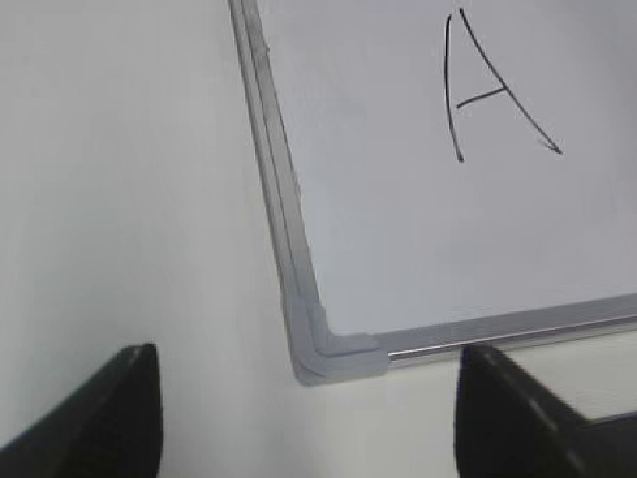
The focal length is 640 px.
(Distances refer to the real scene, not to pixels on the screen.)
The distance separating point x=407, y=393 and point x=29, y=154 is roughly two hundred sixty-six millimetres.
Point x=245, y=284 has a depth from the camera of three hundred fifty-two millimetres.
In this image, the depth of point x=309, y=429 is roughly three hundred seventeen millimetres.
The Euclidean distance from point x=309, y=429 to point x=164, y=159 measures one hundred eighty-four millimetres.
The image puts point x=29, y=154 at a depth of three hundred eighty-nine millimetres.
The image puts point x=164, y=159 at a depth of three hundred ninety-one millimetres.
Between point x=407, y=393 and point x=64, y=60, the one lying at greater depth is point x=64, y=60.
